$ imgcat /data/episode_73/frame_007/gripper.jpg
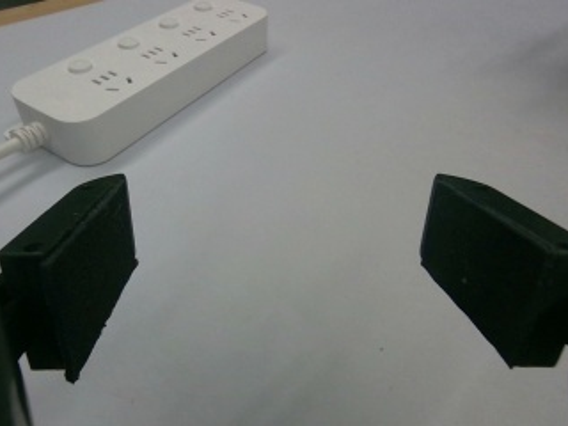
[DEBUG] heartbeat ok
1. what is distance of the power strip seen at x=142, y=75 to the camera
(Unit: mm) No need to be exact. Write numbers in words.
two hundred thirty-six millimetres
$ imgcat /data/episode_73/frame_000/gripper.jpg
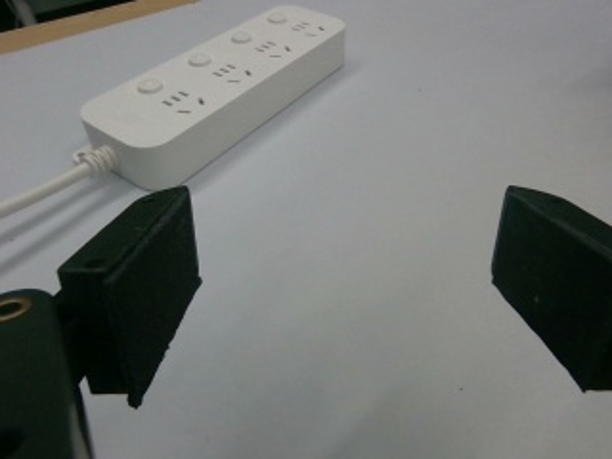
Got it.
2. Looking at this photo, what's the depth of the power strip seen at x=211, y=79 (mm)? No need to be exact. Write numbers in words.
two hundred sixty-five millimetres
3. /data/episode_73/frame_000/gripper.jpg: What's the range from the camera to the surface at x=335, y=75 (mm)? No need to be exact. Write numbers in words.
three hundred thirty-two millimetres
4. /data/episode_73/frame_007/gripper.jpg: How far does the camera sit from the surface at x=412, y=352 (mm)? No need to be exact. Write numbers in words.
one hundred sixty-two millimetres
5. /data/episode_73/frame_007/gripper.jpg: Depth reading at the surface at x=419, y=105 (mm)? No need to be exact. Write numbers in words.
two hundred ninety-three millimetres
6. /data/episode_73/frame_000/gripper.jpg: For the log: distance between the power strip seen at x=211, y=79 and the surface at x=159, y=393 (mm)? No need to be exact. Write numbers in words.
one hundred eighty-eight millimetres
